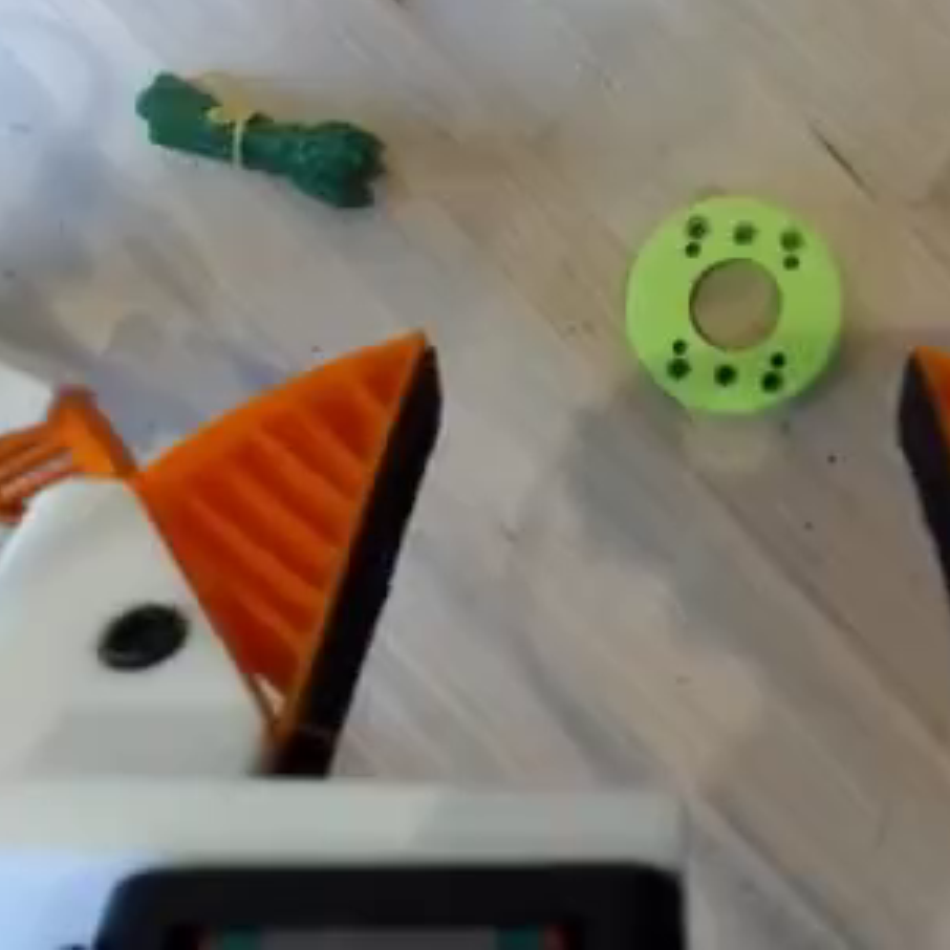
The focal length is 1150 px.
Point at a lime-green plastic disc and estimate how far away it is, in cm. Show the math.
Pixel: (737, 303)
Edges: (734, 196), (734, 413)
Size in the image = 413 - 196 = 217 px
True size: about 8.9 cm
Depth = focal length * true size / size in the image = 1150 * 8.9 / 217 = 47.2 cm
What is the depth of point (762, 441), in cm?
49.2
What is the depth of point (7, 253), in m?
0.508
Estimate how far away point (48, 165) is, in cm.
50.6
